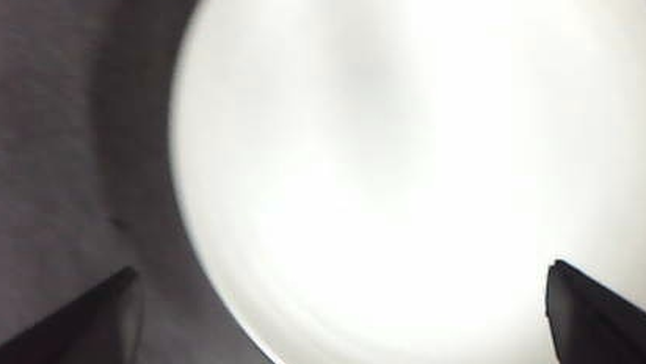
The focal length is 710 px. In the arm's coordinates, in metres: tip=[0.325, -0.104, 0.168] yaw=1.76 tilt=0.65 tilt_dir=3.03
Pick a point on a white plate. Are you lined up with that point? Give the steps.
White plate: at (438, 145)
Going straight down, the gripper lands at: (268, 296)
Error right in the picture: about 0.067 m
Error up in the picture: about 0.058 m
Picture right, in the arm's axes = (cos(yaw), sin(yaw)) = (cos(1.76), sin(1.76)) = (-0.188, 0.982)
Picture up, in the arm's axes = (-sin(yaw), cos(yaw)) = (-0.982, -0.188)
Move = error right * picture right + error up * picture up = 0.067 * (-0.188, 0.982) + 0.058 * (-0.982, -0.188) = (-0.070, 0.055) m
Goal = tip + move = (0.325, -0.104) + (-0.070, 0.055) = (0.255, -0.049) m
Length of the move = sqrt((-0.070)^2 + 0.055^2) = 0.089 m
Lined up (within 0.02 m)? 0.089 >= 0.02, so no
